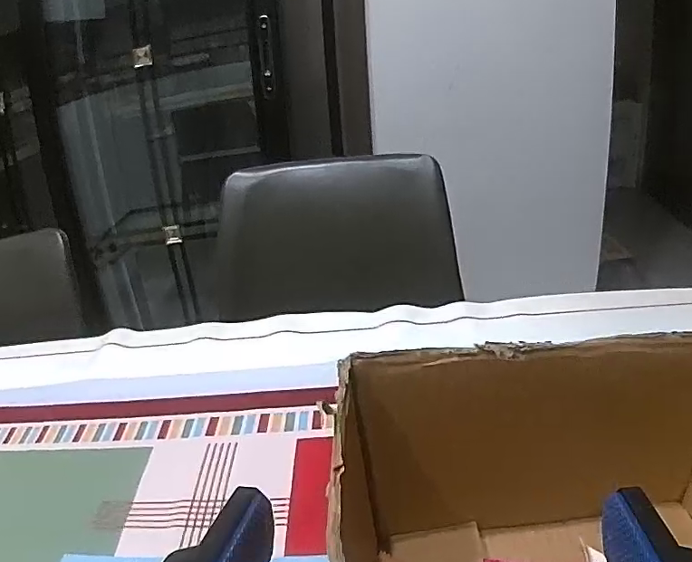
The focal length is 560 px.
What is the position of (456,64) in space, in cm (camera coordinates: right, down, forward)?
(23.5, -50.0, 119.1)

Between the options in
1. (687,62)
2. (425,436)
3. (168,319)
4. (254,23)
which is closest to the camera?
(425,436)

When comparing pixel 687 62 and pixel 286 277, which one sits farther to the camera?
pixel 687 62

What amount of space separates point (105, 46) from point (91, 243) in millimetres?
579

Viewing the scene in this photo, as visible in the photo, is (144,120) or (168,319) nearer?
(144,120)

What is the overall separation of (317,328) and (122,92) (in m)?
1.09

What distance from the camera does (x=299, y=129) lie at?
138.2 centimetres

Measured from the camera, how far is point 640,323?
547 mm

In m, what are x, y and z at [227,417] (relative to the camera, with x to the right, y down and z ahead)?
(-0.109, 0.120, 0.486)

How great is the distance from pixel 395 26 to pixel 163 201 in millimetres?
771

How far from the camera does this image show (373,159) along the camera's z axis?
0.88 meters

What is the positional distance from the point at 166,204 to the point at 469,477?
4.468 ft

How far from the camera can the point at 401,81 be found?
3.985ft

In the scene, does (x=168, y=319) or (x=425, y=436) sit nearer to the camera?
(x=425, y=436)

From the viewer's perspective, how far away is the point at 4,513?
395mm

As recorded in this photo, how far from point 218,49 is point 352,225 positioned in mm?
743

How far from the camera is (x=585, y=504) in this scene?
31.8 cm

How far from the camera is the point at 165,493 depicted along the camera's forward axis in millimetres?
407

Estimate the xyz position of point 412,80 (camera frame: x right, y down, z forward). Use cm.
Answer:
(13.8, -46.1, 121.1)

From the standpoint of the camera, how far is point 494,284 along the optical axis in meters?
1.43

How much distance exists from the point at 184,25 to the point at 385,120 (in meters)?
0.58

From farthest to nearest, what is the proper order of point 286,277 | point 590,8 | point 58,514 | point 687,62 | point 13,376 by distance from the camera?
point 687,62
point 590,8
point 286,277
point 13,376
point 58,514

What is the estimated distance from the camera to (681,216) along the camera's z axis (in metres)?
2.74
